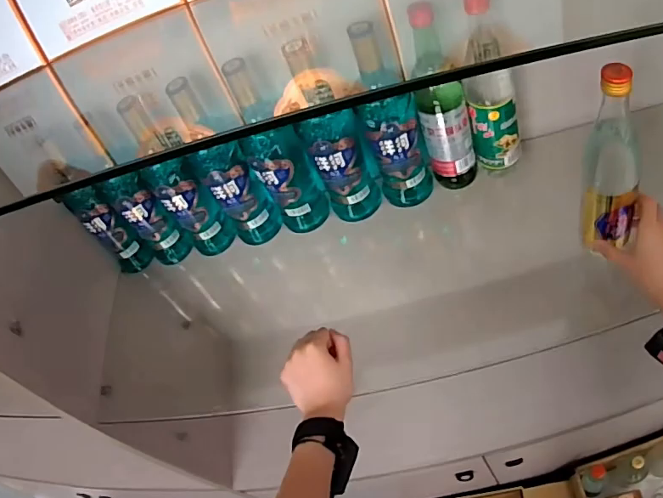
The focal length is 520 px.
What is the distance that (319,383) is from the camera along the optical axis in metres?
0.574

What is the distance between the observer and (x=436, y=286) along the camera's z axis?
3.027 feet

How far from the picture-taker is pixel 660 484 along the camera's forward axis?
109.5 cm

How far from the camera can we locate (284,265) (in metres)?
0.856

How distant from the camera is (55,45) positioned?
45.4cm

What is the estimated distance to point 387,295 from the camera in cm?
94.3

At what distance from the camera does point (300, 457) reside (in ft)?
1.621
